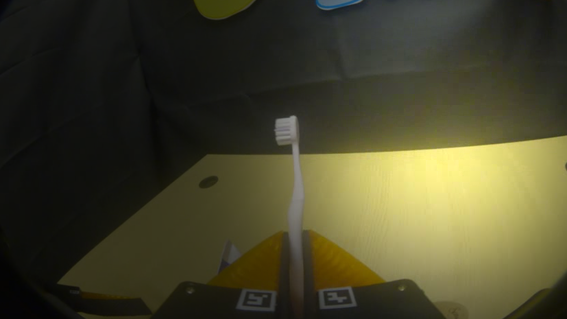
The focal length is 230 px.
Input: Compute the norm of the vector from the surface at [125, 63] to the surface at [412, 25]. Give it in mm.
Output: approx 1001 mm
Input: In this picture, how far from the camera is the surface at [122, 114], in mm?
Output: 716 mm.
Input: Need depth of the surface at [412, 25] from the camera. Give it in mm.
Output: It's about 288 mm away.
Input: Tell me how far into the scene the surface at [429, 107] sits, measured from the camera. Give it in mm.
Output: It's about 365 mm away.
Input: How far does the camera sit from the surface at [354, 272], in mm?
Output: Around 91 mm.
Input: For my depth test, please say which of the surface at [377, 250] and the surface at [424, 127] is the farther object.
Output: The surface at [424, 127], by depth.
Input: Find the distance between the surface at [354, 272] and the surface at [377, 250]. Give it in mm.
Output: It comes to 193 mm.
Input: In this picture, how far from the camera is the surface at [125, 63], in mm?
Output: 661 mm or so.
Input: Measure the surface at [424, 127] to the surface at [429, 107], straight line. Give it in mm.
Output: Best guess: 52 mm.
